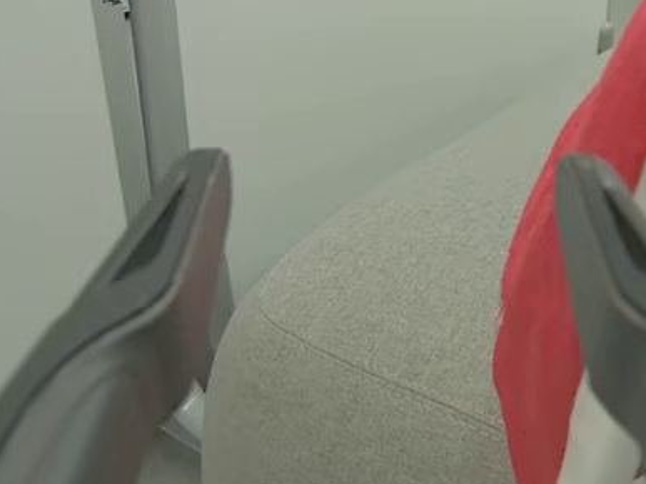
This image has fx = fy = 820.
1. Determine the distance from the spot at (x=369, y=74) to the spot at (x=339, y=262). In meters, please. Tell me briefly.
The real-world distance between the spot at (x=369, y=74) and the spot at (x=339, y=262) is approximately 0.509 m.
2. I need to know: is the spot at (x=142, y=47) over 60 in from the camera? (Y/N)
N
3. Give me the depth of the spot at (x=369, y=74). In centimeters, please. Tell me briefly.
The distance from the camera to the spot at (x=369, y=74) is 99.2 cm.
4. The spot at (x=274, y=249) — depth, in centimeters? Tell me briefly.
In camera coordinates, the spot at (x=274, y=249) has a depth of 95.7 cm.
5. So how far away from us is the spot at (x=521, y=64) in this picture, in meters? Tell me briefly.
The distance between the lens and the spot at (x=521, y=64) is 1.250 m.
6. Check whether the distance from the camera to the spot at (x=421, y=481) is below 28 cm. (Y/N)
N
